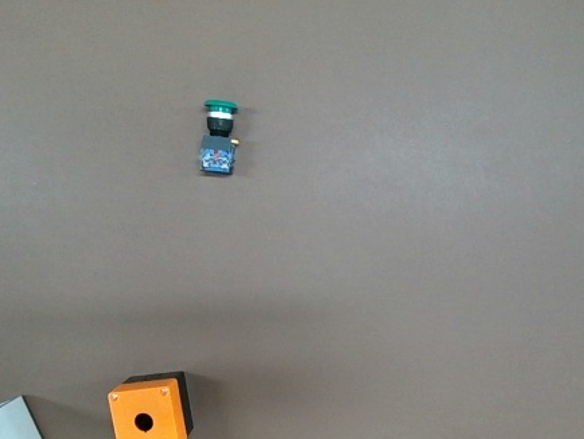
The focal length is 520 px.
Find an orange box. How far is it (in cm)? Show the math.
Position in the image: (150, 406)
Opposite edges: (112, 420), (188, 409)
Size in the image = √((188 − 112)² + (420 − 409)²) = 77 px
Physical size ≈ 8.6 cm
Distance = focal length × physical size ÷ size in the image = 520 × 8.6 ÷ 77 = 58.1 cm
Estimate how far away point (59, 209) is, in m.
0.62
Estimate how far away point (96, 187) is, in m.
0.62
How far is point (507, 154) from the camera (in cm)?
59.6
